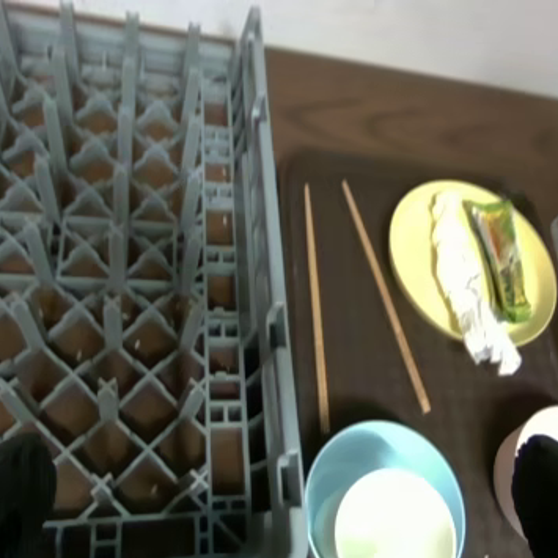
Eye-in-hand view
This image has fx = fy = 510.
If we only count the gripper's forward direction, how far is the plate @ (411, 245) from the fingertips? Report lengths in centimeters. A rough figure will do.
about 40cm
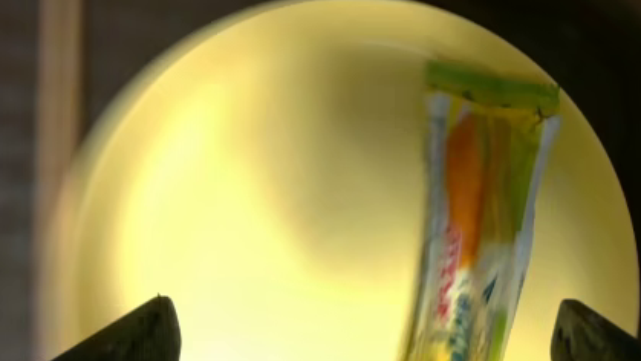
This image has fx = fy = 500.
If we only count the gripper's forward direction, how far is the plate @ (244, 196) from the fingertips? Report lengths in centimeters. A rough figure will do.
about 8cm
